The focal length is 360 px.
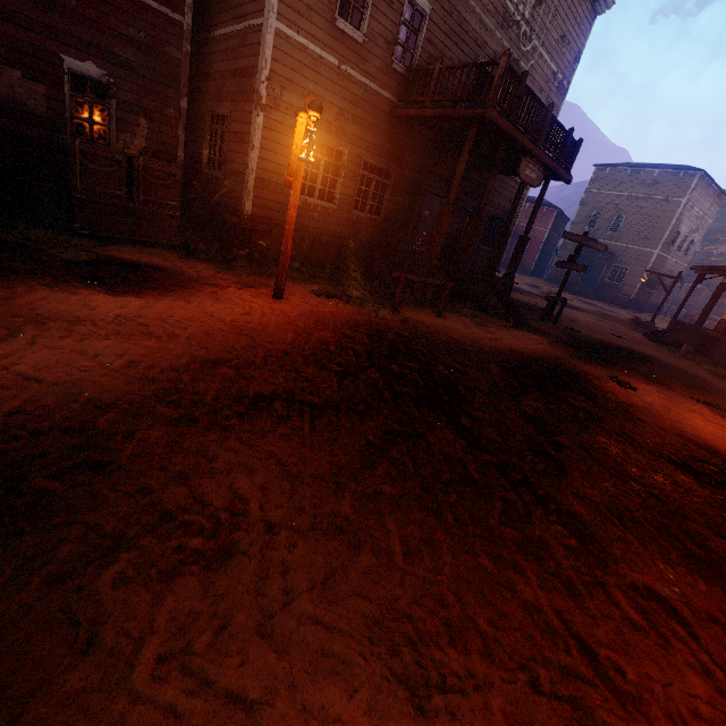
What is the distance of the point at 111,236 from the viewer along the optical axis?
26.1 ft

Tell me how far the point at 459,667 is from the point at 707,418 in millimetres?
8226

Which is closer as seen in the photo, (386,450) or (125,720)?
(125,720)

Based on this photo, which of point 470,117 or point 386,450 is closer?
point 386,450

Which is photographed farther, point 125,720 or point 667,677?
point 667,677

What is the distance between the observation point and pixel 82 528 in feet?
6.51

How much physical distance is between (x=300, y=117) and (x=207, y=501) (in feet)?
16.9

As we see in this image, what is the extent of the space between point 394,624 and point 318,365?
3.20 meters

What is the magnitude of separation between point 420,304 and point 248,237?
16.2 ft

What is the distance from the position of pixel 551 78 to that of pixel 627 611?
1904cm

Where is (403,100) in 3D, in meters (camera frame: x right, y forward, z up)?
(1.13, 10.19, 7.37)

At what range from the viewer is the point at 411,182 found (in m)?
12.1

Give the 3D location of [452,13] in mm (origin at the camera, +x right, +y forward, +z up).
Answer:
(2530, 10312, 9942)

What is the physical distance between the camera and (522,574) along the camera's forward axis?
2.46m

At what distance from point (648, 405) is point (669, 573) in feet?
16.7

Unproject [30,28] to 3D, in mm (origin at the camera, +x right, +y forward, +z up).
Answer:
(-6714, 7320, 6737)

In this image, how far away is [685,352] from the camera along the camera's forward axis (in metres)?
13.9

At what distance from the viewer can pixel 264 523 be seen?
91.6 inches

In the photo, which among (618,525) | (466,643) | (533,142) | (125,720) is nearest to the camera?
(125,720)

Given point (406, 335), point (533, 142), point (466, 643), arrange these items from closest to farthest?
1. point (466, 643)
2. point (406, 335)
3. point (533, 142)

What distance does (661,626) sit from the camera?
2.36 m

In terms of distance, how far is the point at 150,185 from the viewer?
26.6 feet

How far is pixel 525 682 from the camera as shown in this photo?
6.03 feet
